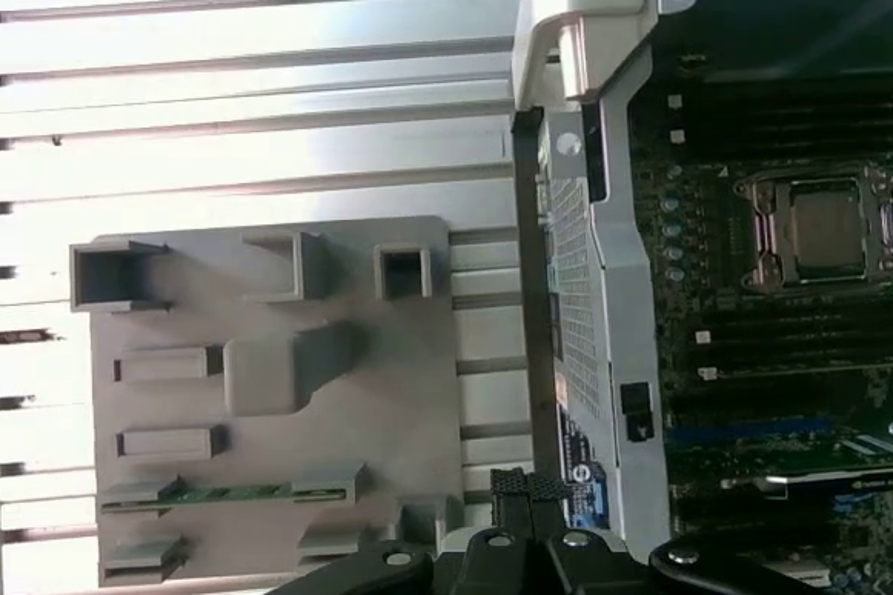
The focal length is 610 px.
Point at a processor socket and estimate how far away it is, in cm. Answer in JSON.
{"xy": [823, 219], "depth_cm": 35.5}
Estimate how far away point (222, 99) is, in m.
0.376
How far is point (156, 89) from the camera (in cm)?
37.6
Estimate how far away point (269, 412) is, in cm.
22.8
